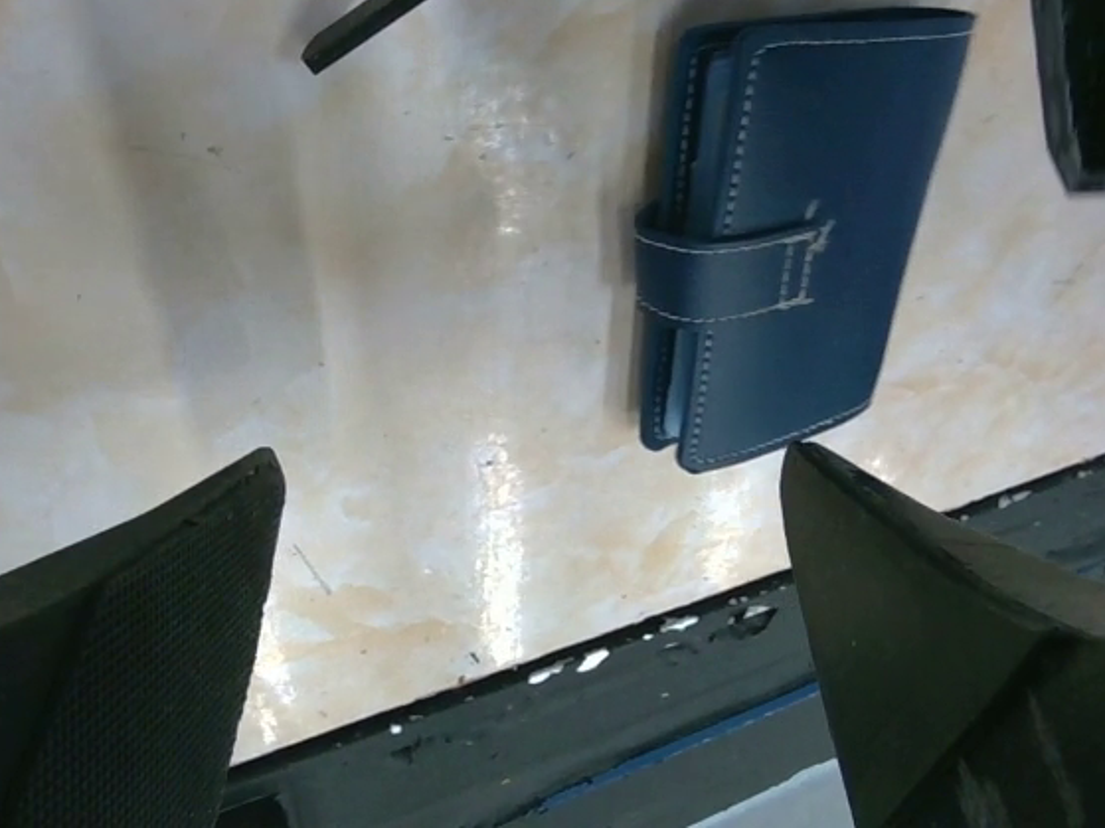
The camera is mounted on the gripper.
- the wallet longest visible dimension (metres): 0.107
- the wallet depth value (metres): 0.174
